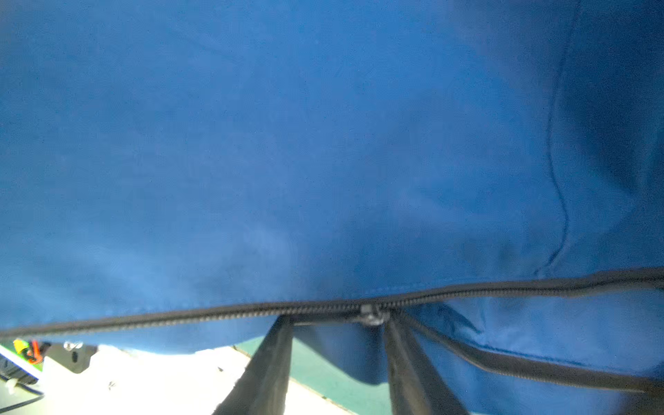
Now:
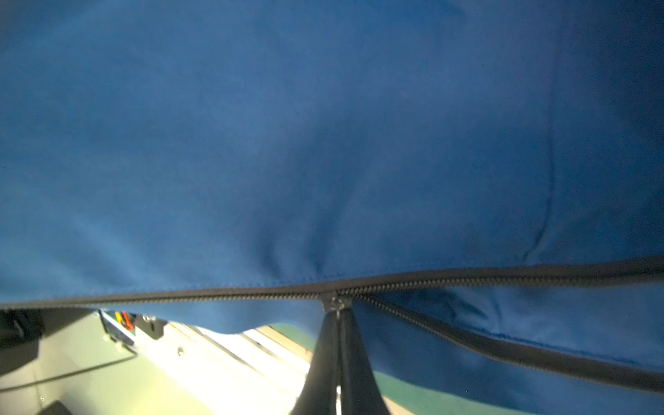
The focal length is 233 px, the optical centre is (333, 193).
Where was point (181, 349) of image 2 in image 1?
[112, 382]
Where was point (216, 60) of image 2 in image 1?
[266, 65]
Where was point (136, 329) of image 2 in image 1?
[46, 361]
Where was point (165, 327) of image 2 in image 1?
[93, 356]
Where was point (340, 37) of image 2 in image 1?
[386, 70]
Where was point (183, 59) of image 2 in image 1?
[230, 57]
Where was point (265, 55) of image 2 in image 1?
[316, 71]
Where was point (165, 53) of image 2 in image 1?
[210, 47]
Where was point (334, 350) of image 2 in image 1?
on the gripper
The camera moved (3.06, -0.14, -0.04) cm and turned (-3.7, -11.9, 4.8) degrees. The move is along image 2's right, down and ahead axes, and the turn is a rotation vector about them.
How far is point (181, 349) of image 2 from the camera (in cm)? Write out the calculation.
Same point in image 1: (112, 382)
Lens distortion: small, but non-square pixels can throw off triangulation
Depth ≈ 26.1 cm
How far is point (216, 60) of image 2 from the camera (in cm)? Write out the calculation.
Same point in image 1: (266, 65)
Lens distortion: small, but non-square pixels can throw off triangulation
Depth ≈ 8.0 cm
